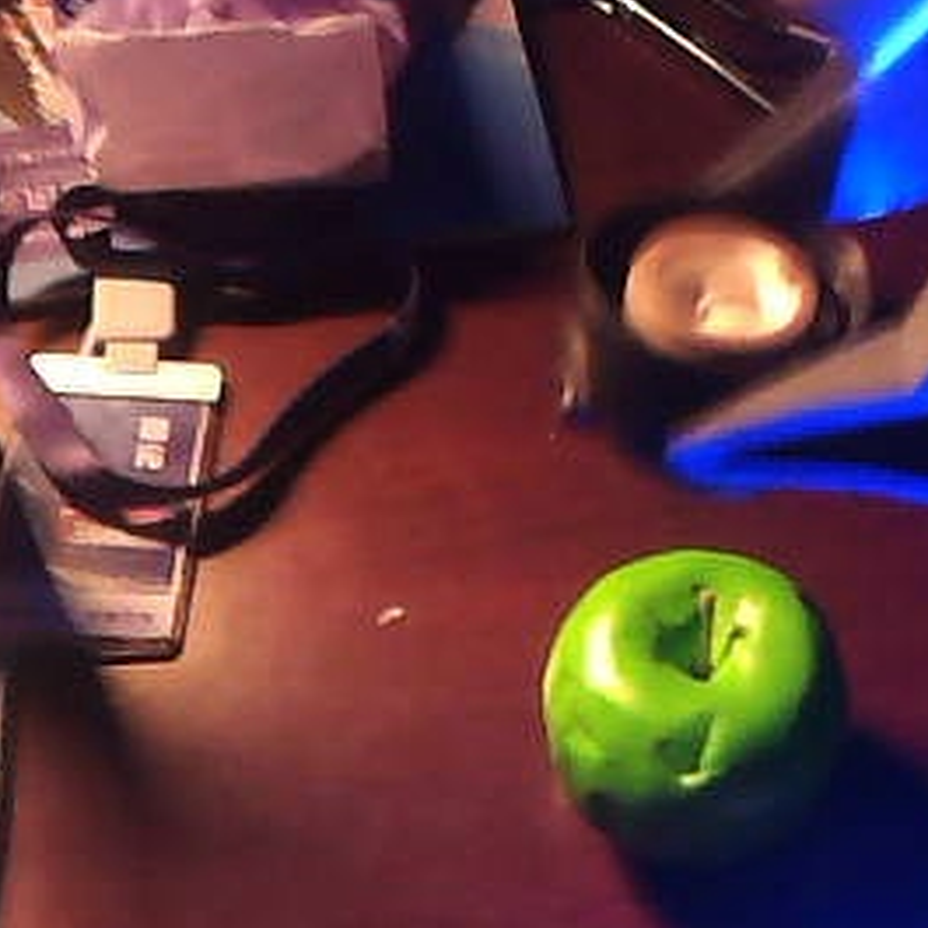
What's the actual width across the apple (metres)? Tell me briefly.
Answer:
roughly 0.076 m
What's the 3D distance the cap near column 712, row 295 to the apple near column 695, row 695 (metres)? Tell me briefly.
Answer:
Roughly 0.113 m in a straight line.
Estimate the distance from the camera to the apple. (in metres) Tell me briefly.
Answer:
0.395 m, roughly.
Work out how far the cap is from the camera's viewpoint. (in metres) Tell me briefly.
Answer:
Roughly 0.328 m.
